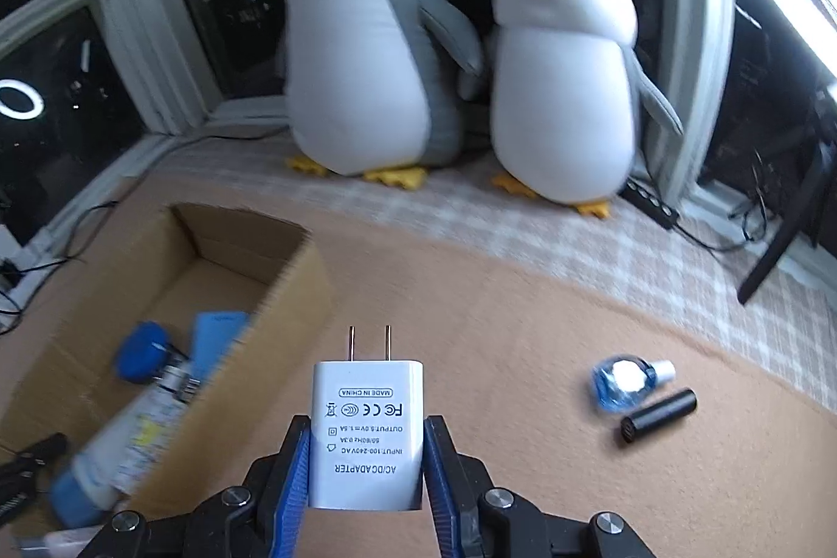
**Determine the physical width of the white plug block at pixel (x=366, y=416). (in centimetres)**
Approx. 3.2 centimetres

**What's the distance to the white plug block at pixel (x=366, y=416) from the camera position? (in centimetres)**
Approx. 10.7 centimetres

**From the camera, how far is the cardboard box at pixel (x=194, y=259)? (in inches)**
Approx. 12.2 inches

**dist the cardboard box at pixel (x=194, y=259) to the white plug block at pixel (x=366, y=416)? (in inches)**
Approx. 10.6 inches

